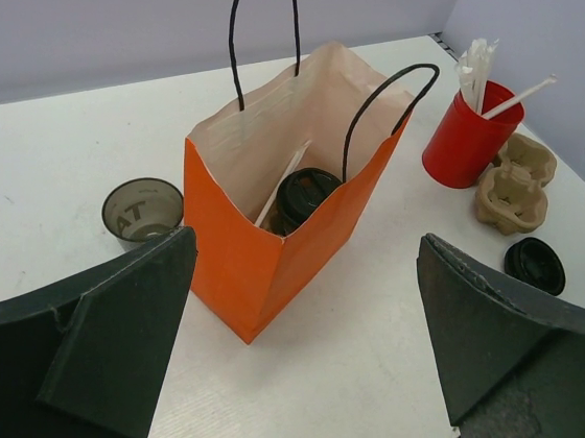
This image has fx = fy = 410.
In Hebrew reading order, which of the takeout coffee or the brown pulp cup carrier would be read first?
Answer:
the brown pulp cup carrier
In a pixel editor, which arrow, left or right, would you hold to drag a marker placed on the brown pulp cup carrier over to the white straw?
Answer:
left
